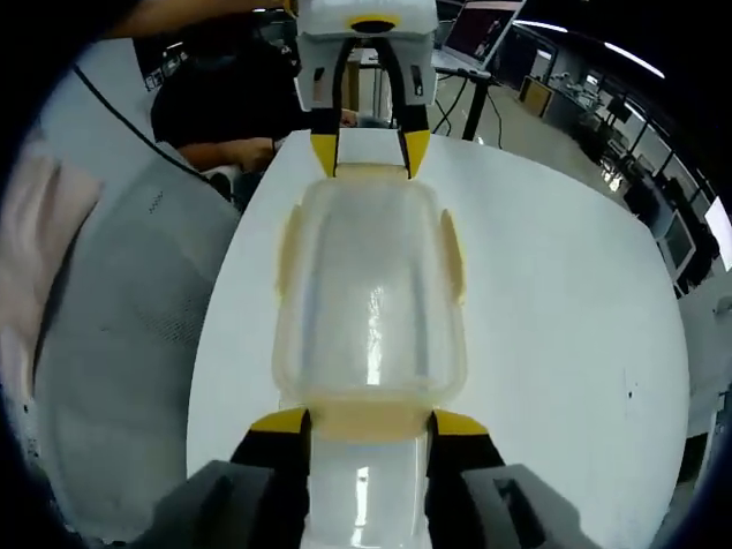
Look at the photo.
Q: Is pixel (274, 217) less than 7 inches from the camera? Return a boolean.
A: false
Q: What's the spatial distance between pixel (483, 202) and pixel (482, 305)?
A: 7 inches
Q: Give me the direct distance from pixel (511, 187) to pixel (408, 177).
A: 11 inches
Q: Out of pixel (511, 187) and pixel (393, 177), which one is the farther away?
A: pixel (511, 187)
